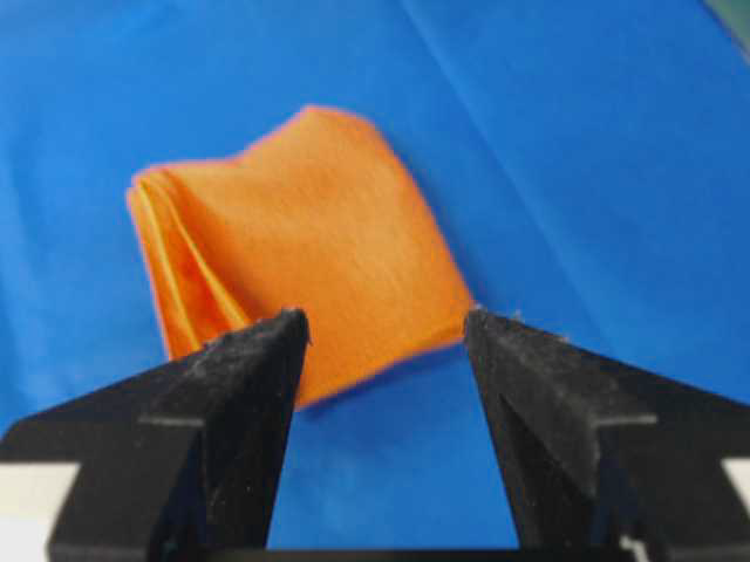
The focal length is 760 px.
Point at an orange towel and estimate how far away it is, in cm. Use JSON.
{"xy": [313, 221], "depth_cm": 39.2}
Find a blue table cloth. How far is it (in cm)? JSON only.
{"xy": [568, 135], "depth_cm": 42.6}
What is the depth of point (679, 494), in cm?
7.2
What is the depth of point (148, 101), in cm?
44.9
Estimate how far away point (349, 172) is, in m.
0.401
